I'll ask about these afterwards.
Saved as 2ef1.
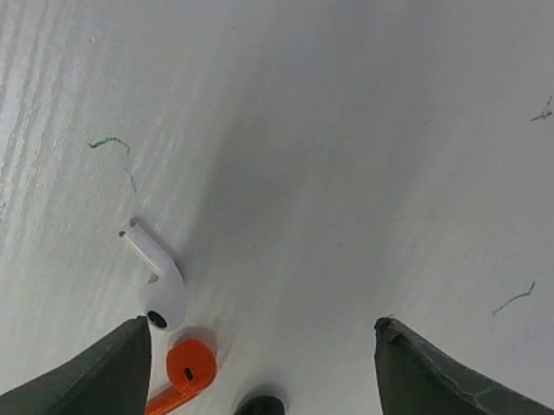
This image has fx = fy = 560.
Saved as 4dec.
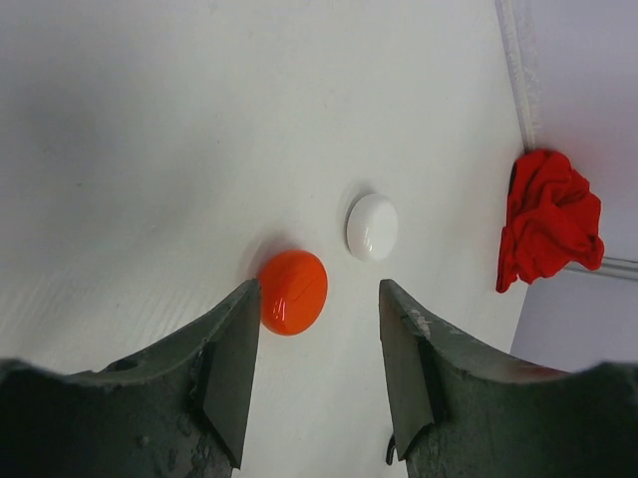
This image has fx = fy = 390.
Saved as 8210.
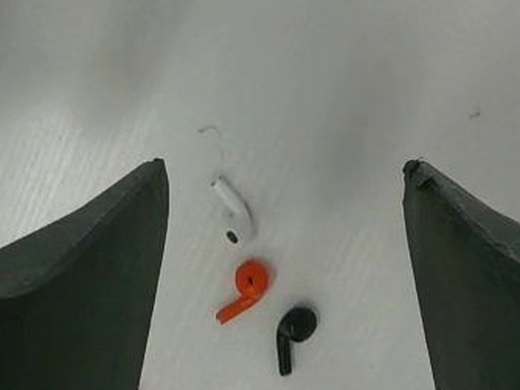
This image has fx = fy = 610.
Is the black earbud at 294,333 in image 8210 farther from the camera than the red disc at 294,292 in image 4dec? Yes
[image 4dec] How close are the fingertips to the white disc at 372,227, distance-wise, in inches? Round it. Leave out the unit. 5
